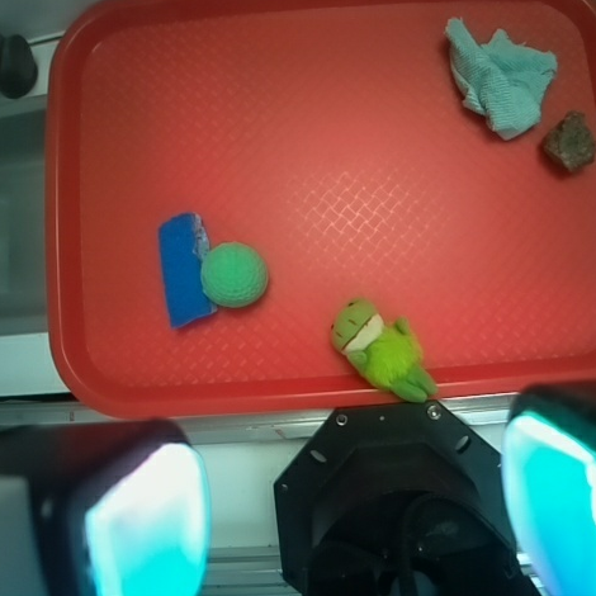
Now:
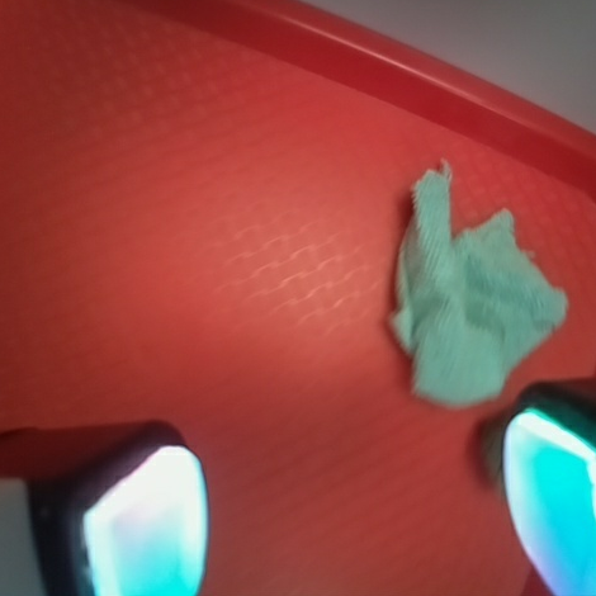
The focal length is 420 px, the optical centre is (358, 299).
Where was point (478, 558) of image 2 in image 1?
[573, 221]
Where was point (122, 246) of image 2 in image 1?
[310, 130]
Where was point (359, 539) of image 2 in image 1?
[499, 232]
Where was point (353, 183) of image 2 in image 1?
[410, 51]
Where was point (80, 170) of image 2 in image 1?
[271, 103]
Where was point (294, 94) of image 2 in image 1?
[358, 20]
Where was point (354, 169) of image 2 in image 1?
[407, 44]
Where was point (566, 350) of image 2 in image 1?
[570, 89]
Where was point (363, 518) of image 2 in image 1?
[496, 219]
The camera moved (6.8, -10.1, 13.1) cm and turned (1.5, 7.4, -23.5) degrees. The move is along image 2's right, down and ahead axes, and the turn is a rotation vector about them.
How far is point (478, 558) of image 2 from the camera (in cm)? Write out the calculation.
In image 1: (573, 221)
Lens distortion: too large to triangulate
Depth by eye ≈ 17.2 cm
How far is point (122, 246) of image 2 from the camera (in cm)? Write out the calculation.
In image 1: (310, 130)
Lens distortion: too large to triangulate
Depth by eye ≈ 15.7 cm
